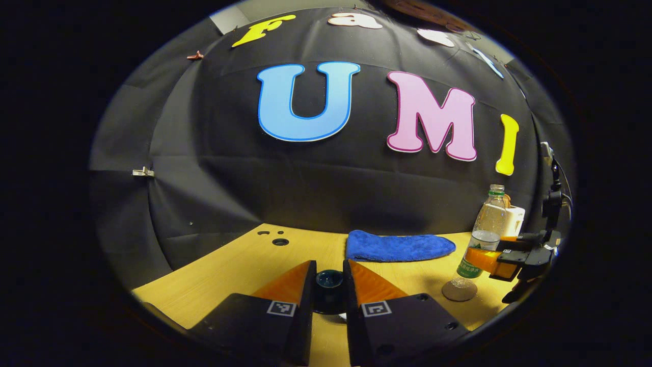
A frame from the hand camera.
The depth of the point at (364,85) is 39.2 centimeters.
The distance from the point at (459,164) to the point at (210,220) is 98.7 centimeters.
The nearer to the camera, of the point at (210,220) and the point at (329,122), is the point at (329,122).
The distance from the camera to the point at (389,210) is 50.2 centimeters.
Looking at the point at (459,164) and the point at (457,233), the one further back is the point at (457,233).
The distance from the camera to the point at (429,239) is 43.2 centimeters.
